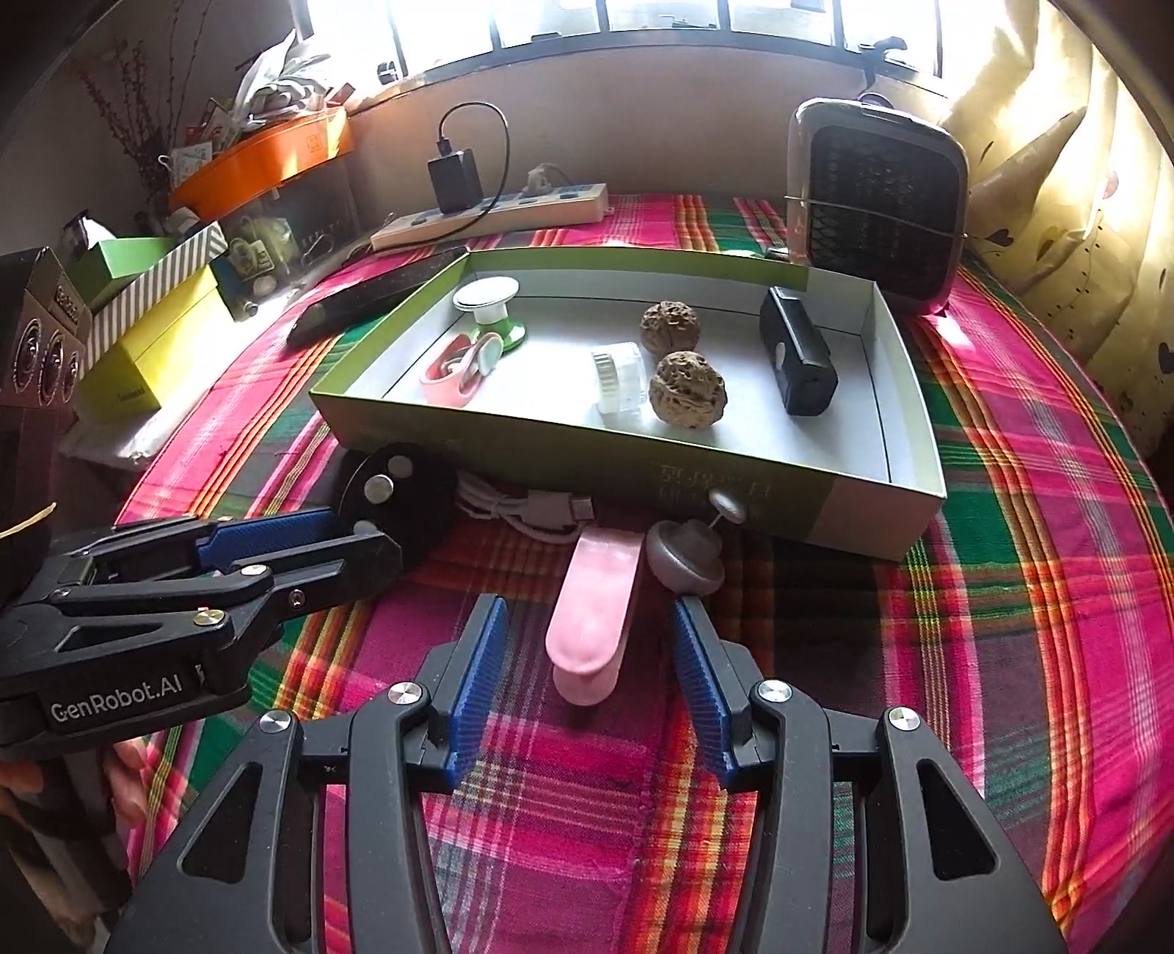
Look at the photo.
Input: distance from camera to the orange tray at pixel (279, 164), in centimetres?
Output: 32.8
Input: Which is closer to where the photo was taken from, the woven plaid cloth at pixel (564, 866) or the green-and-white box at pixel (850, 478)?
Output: woven plaid cloth
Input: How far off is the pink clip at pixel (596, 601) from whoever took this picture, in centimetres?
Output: 11.0
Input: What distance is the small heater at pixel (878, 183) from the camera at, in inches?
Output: 6.6
